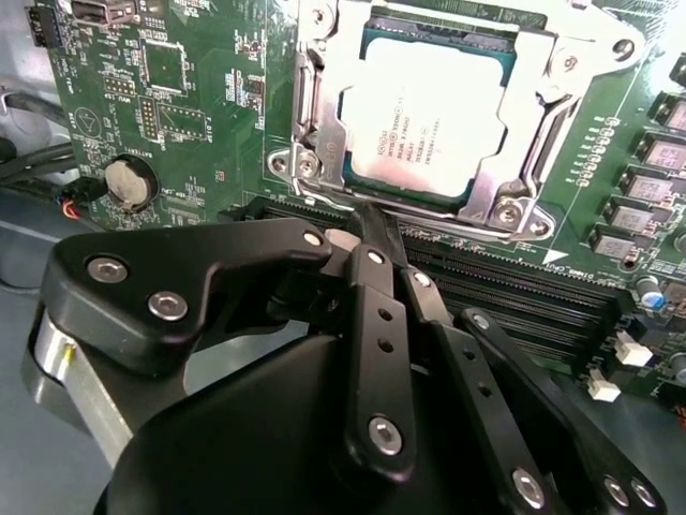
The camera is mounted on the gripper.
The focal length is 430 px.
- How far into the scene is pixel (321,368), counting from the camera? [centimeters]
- Approximately 8.2 cm.
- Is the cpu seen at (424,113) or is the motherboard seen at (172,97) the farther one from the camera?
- The motherboard.
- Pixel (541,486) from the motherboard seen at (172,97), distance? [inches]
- Approximately 6.4 in.
